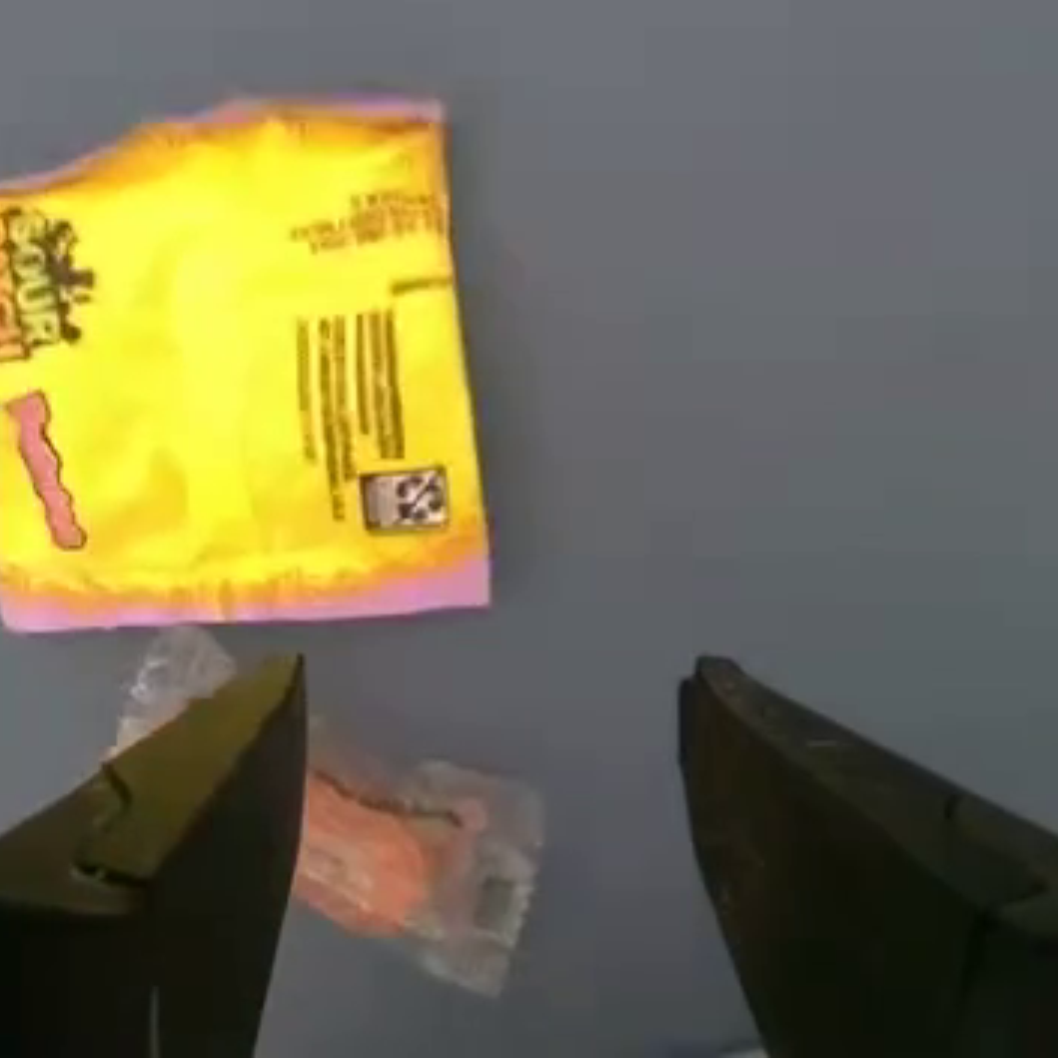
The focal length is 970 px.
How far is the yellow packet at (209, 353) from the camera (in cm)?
14.4
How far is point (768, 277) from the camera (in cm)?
13.8
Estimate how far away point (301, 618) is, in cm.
15.7
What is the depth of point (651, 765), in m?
0.153
